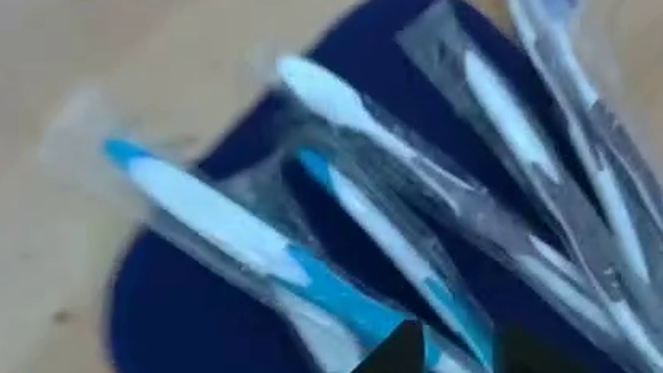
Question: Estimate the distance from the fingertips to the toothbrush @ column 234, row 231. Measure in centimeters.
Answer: 8.1 cm

